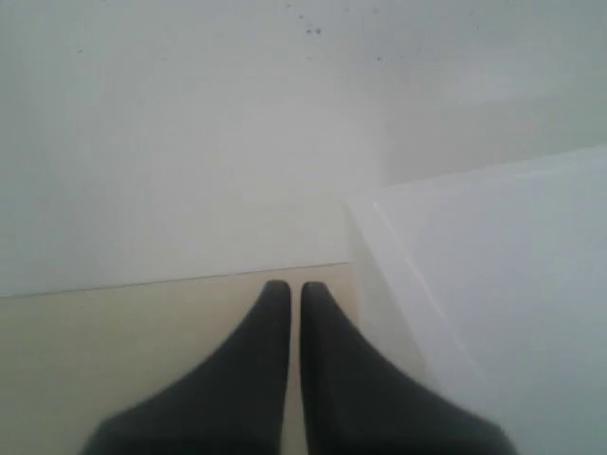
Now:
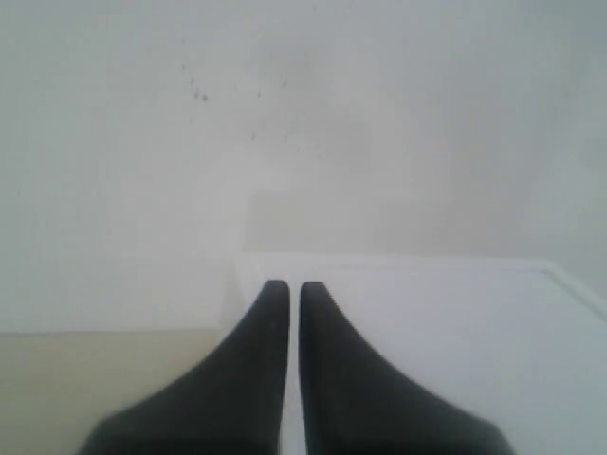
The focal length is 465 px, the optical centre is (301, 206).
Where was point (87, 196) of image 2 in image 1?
[217, 158]
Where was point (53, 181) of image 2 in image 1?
[185, 149]
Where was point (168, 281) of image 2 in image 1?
[309, 224]
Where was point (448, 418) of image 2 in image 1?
on the gripper
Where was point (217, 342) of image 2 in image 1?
[370, 278]
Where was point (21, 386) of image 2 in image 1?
[203, 331]
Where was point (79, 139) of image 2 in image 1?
[195, 105]
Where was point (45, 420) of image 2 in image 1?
hidden
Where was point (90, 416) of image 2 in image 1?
hidden
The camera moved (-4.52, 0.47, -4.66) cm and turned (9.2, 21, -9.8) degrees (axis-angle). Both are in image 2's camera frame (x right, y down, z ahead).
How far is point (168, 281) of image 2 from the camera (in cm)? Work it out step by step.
In image 1: (309, 224)
Lens distortion: small
Without the rotation = (309, 224) rotated by (-9.2, -21, 9.8) degrees = (120, 290)
Parallax in x = 120 − 168 = -48 px
Pixels from centre = 120 − 301 = -181 px
Depth = (focal length × move right − pixels from centre × move ahead) ÷ parallax = (465 × (-4.52) − (-181) × (-4.66)) ÷ (-48) = (-2101.8 − 843.46) ÷ (-48) = -2945.26 ÷ (-48) = 61.4 cm
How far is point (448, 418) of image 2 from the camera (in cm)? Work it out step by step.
In image 1: it moves with the camera, so can't triangulate
Estimated depth ≈ 5.9 cm
